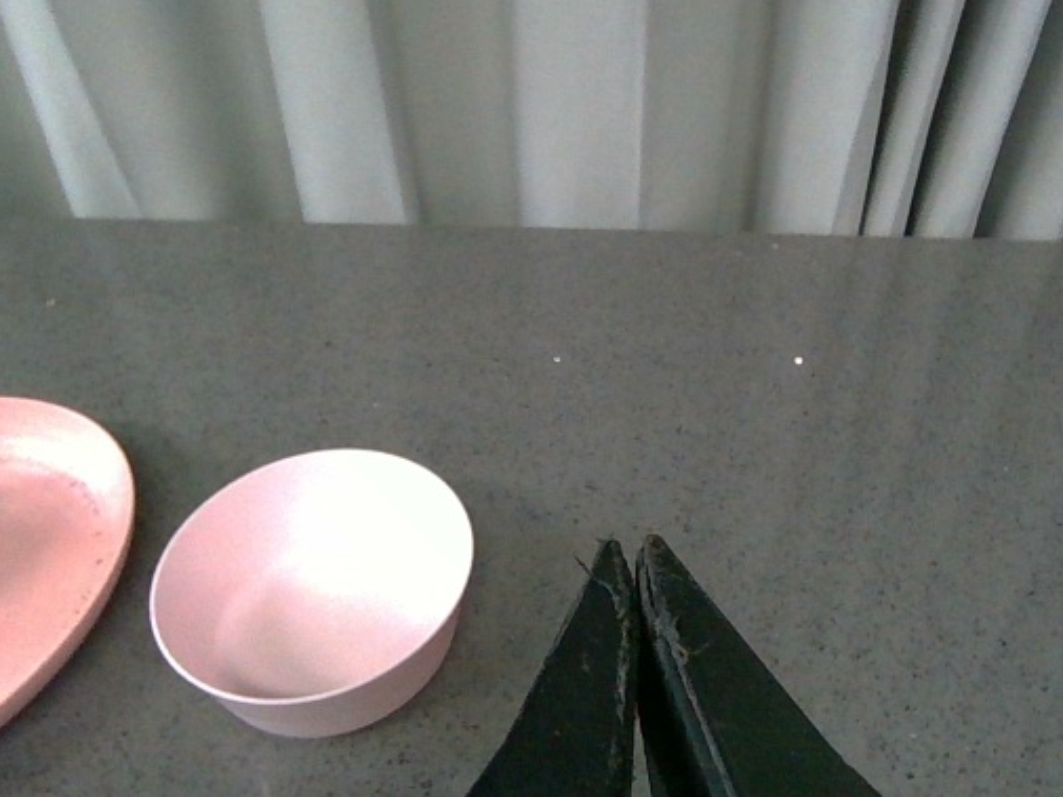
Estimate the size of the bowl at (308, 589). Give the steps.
Actual span ≈ 12.2 cm
Edges: (228, 709), (408, 460)
Apparent span = sqrt((408 - 228)^2 + (709 - 460)^2) = 307 px
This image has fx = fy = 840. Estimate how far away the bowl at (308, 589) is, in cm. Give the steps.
Distance = focal length * actual span / apparent span = 840 * 12.2 / 307 = 33.4 cm
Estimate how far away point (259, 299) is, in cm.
56.6
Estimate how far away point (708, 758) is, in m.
0.067
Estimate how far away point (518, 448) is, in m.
0.440
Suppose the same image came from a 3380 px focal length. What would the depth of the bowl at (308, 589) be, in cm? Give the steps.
Distance = focal length * actual span / apparent span = 3380 * 12.2 / 307 = 134.3 cm
